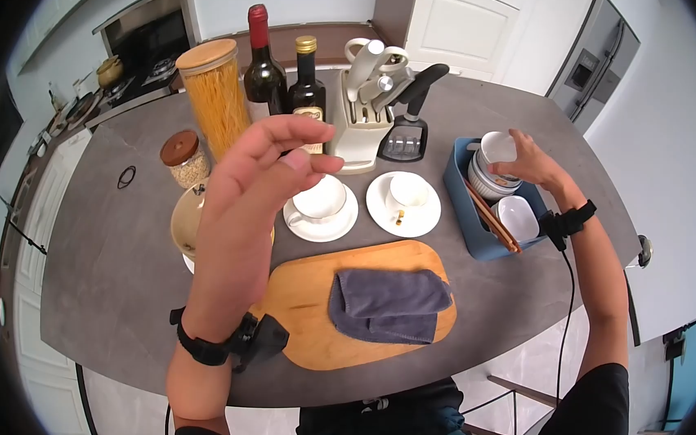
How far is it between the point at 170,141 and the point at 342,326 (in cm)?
47.6

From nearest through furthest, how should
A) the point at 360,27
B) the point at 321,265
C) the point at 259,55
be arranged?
the point at 259,55 < the point at 321,265 < the point at 360,27

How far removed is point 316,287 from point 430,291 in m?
0.176

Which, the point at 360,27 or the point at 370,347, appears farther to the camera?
the point at 360,27

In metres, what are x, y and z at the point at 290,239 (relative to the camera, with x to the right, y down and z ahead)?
(-0.100, 0.039, 0.429)

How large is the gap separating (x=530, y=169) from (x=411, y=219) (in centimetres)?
22.4

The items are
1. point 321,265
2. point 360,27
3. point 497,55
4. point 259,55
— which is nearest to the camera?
point 259,55

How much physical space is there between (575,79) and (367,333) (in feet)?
7.062

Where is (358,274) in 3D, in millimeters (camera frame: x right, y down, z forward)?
(15, 88, 382)

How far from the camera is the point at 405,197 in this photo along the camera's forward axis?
43.7cm

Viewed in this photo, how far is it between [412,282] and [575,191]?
0.295 meters

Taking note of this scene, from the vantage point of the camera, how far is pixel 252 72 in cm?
32.4

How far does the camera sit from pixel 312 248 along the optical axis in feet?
1.399

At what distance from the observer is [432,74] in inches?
9.68

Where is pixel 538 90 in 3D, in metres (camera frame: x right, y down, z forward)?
(1.341, -0.903, 1.237)

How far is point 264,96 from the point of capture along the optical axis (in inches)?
14.21

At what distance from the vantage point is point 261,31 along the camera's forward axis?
270 mm

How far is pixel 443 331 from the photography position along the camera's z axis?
35.7cm

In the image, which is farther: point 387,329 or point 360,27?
point 360,27

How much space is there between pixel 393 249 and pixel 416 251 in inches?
1.56

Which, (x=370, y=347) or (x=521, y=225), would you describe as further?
(x=521, y=225)

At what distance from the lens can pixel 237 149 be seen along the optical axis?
0.156 metres

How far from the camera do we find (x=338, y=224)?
421 mm
